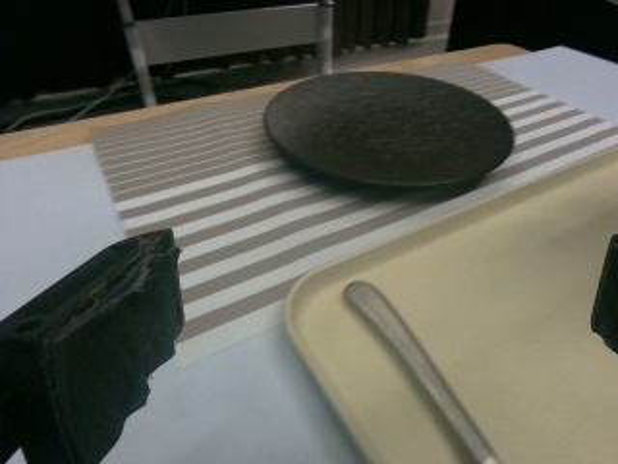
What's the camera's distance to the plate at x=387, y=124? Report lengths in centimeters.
About 37.4cm
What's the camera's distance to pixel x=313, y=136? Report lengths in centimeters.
About 34.9cm
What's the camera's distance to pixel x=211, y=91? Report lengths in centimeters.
About 202.3cm
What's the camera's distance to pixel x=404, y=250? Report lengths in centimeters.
About 25.1cm
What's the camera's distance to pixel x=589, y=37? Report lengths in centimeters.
About 98.4cm
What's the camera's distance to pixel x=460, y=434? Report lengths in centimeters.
About 16.7cm
